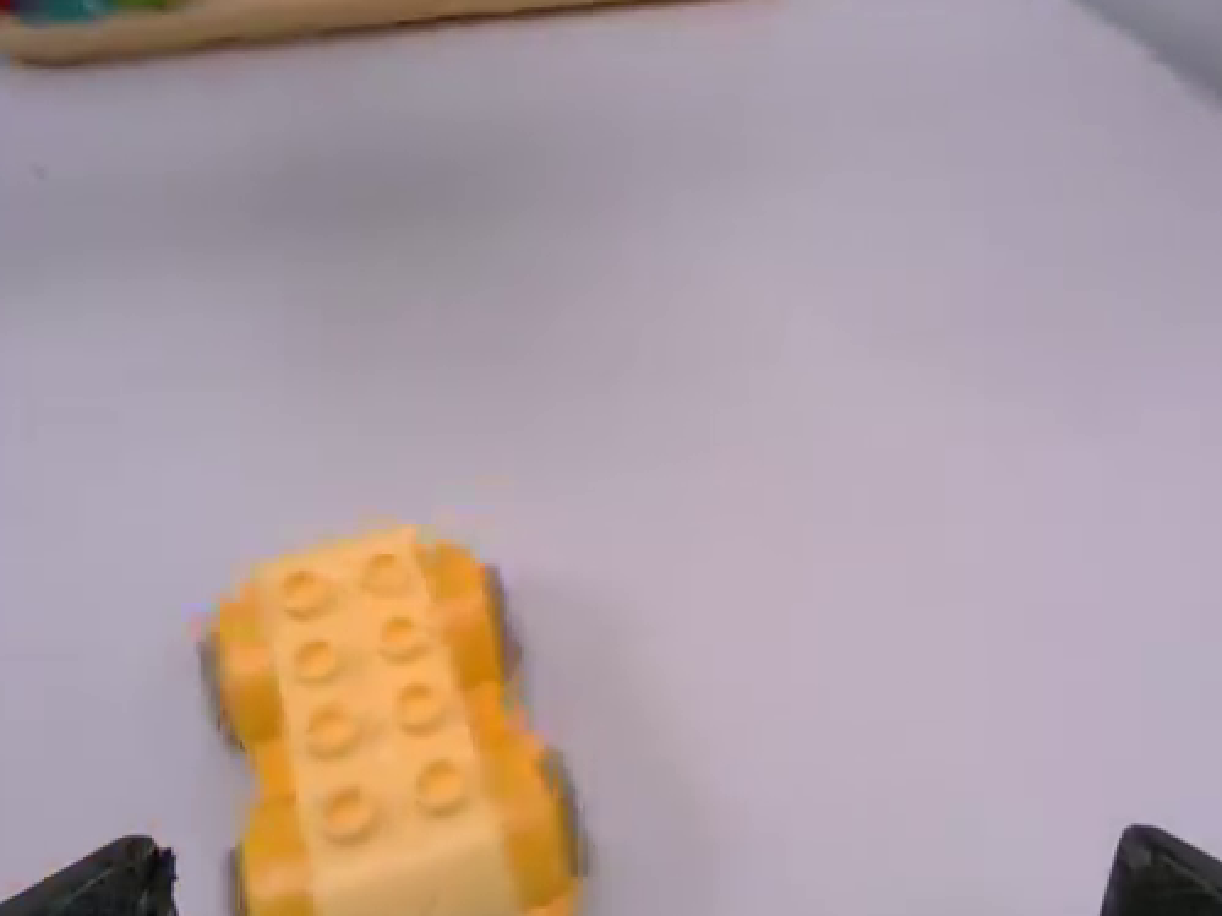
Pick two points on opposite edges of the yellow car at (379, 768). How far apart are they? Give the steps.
Real size: about 5.3 cm
Opposite edges: (250, 813), (523, 720)
Size in the image = sqrt((523 - 250)^2 + (813 - 720)^2) = 288 px
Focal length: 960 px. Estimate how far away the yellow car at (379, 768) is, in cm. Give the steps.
Depth = focal length * real size / size in the image = 960 * 5.3 / 288 = 17.7 cm
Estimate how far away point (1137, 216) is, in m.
0.365
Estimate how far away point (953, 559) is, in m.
0.256
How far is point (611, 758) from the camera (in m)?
0.216
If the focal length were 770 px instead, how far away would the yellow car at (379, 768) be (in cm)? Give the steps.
Depth = focal length * real size / size in the image = 770 * 5.3 / 288 = 14.2 cm
